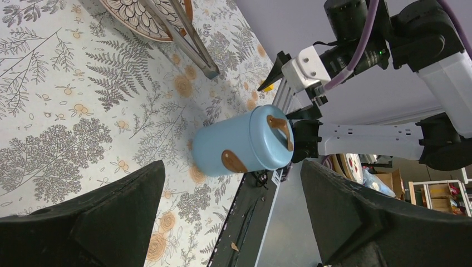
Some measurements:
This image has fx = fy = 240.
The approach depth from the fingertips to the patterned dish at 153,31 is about 334 mm.
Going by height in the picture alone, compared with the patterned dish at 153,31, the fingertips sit lower.
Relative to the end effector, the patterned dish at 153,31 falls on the left.
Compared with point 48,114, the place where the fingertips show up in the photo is lower.
